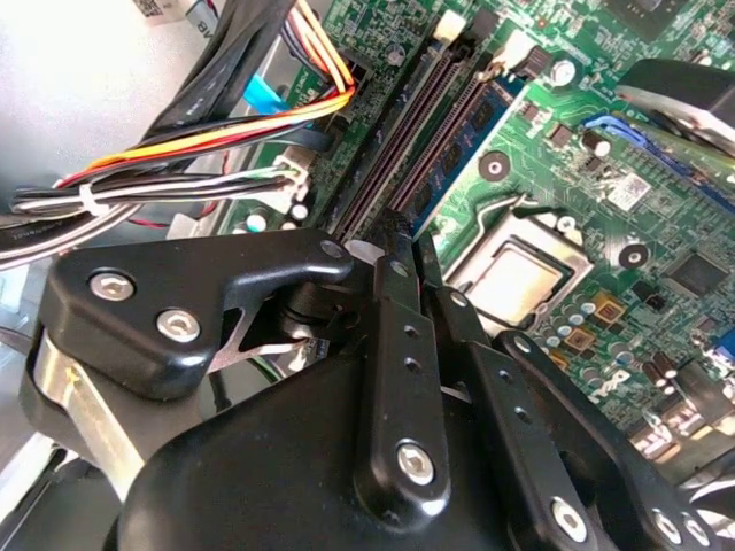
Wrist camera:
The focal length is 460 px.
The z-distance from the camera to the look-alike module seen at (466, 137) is 0.160 metres.
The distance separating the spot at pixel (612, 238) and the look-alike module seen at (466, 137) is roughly 0.081 metres.
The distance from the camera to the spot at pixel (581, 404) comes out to 0.106 metres.
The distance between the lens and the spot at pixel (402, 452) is 0.066 metres.
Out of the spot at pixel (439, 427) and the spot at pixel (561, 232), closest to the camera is the spot at pixel (439, 427).
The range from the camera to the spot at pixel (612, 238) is 0.189 metres.
